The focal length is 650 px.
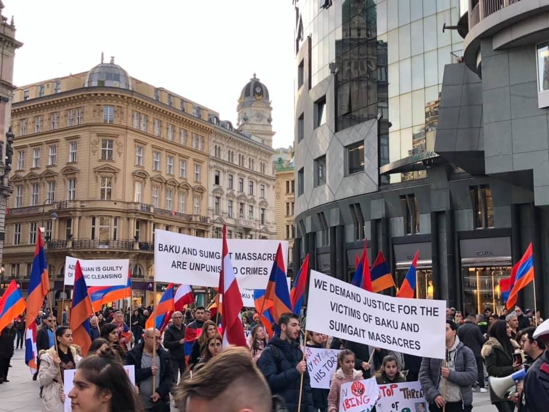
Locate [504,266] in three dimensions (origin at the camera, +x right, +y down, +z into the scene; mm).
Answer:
(11174, 2936, 31797)

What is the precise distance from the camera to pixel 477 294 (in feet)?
107

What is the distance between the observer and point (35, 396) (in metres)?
15.1

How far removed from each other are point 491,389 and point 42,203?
65669mm

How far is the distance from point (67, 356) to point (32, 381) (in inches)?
405

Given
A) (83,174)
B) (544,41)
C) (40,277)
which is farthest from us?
(83,174)

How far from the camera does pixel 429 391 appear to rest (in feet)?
26.4

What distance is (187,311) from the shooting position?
26562mm

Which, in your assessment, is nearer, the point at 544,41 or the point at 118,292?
the point at 118,292

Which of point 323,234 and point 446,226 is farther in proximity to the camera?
point 323,234

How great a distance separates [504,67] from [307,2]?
900 inches

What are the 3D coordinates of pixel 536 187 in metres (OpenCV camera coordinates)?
(10.14, -0.70, 25.33)

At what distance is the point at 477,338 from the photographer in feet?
47.7

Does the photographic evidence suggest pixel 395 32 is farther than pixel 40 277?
Yes

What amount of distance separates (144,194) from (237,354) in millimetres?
67036

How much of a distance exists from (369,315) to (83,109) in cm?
6167

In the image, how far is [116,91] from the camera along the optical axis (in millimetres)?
64938

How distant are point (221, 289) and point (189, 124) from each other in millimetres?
67092

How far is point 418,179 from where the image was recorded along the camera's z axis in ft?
115

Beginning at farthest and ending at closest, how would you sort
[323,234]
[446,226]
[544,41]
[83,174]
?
[83,174] → [323,234] → [446,226] → [544,41]

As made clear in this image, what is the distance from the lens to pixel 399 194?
117 ft

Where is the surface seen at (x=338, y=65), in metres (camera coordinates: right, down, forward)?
(3.98, -8.68, 40.38)

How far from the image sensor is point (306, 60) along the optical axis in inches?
1786
